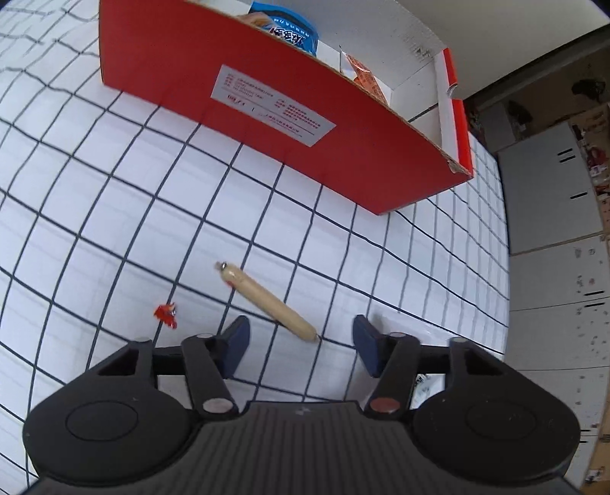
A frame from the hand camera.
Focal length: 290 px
Is the sausage at column 267, row 299 nearer to the camera than the red box at column 290, row 114, or the other way round?
=> the red box
Report the depth value at the surface at column 295, row 317. (in centimetres)
=> approximately 19.7 centimeters
Could you figure out which of the surface at column 324, row 320 and the surface at column 294, row 104 is farther away?
=> the surface at column 324, row 320
Which one is closer up, the surface at column 197, row 61 or the surface at column 499, row 377?
=> the surface at column 499, row 377
does the surface at column 152, row 437 sit further than 8 centimeters away from the lens
Write 1 for yes and 0 for no.
=> 0
